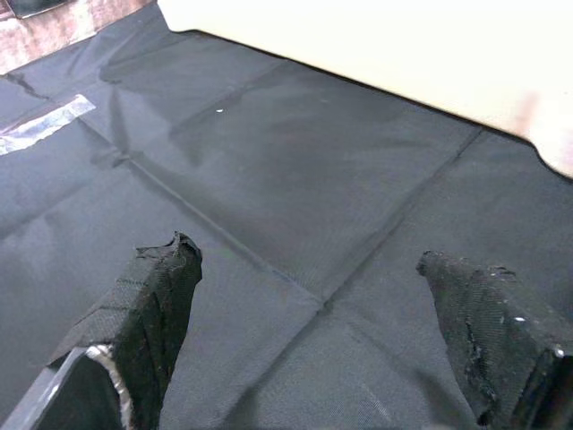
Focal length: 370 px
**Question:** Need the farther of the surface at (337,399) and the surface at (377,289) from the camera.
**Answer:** The surface at (377,289)

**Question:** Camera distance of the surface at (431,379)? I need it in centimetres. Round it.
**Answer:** 17 centimetres

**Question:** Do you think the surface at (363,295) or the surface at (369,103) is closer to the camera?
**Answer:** The surface at (363,295)

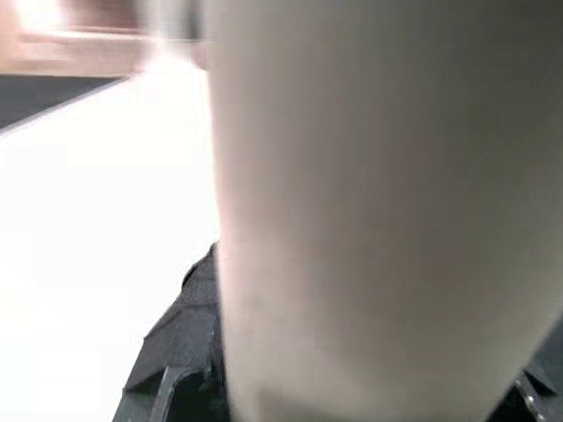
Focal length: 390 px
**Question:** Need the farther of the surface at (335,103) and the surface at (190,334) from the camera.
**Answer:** The surface at (190,334)

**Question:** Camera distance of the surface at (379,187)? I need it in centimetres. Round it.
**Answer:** 4 centimetres

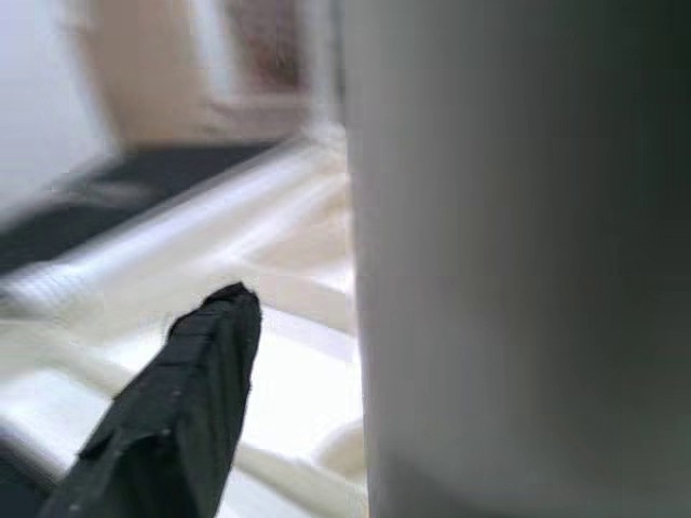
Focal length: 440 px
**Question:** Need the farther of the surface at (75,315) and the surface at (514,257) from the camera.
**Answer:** The surface at (75,315)

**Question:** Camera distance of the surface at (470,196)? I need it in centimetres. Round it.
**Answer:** 5 centimetres

